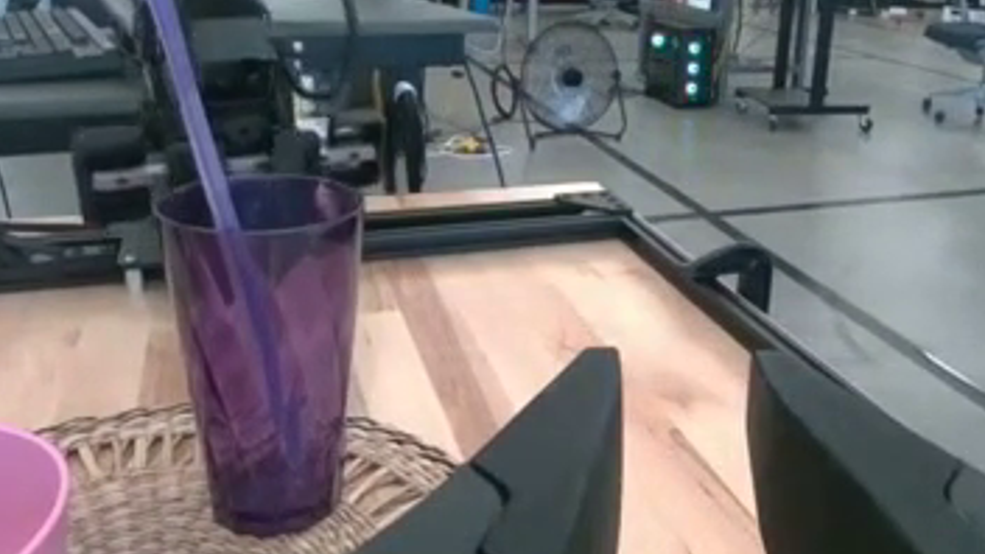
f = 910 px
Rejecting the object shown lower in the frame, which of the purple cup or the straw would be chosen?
The straw.

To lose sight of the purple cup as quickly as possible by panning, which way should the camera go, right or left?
Right.

